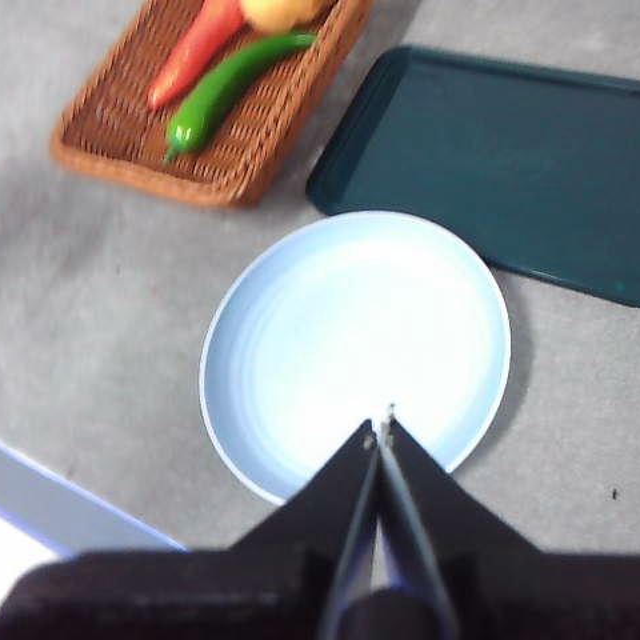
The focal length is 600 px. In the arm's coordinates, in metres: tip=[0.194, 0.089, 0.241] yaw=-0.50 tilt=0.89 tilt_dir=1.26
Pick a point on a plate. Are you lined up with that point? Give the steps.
Plate: at (371, 312)
Going straight down, the gripper lands at: (476, 578)
Gap right in the picture ≈ -0.058 m
Gap up in the picture ≈ 0.164 m
Picture right, in the arm's axes = (cos(yaw), sin(yaw)) = (cos(-0.50), sin(-0.50)) = (0.878, -0.479)
Picture up, in the arm's axes = (-sin(yaw), cos(yaw)) = (0.479, 0.878)
Move = gap right × picture right + gap up × picture up = -0.058 × (0.878, -0.479) + 0.164 × (0.479, 0.878) = (0.028, 0.172) m
Goal = tip + move = (0.194, 0.089) + (0.028, 0.172) = (0.222, 0.261) m
Length of the move = √(0.028² + 0.172²) = 0.174 m
Lined up (within 0.02 m)? 0.174 ≥ 0.02, so no
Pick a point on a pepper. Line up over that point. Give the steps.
Pepper: at (202, 112)
Going straight down, the gripper lands at: (476, 578)
Gap right in the picture ≈ -0.183 m
Gap up in the picture ≈ 0.329 m
Picture right, in the arm's axes = (cos(yaw), sin(yaw)) = (cos(-0.50), sin(-0.50)) = (0.878, -0.479)
Picture up, in the arm's axes = (-sin(yaw), cos(yaw)) = (0.479, 0.878)
Move = gap right × picture right + gap up × picture up = -0.183 × (0.878, -0.479) + 0.329 × (0.479, 0.878) = (-0.003, 0.377) m
Goal = tip + move = (0.194, 0.089) + (-0.003, 0.377) = (0.191, 0.466) m
Length of the move = √((-0.003)² + 0.377²) = 0.377 m
Lined up before moving (within 0.02 m)? 0.377 ≥ 0.02, so no
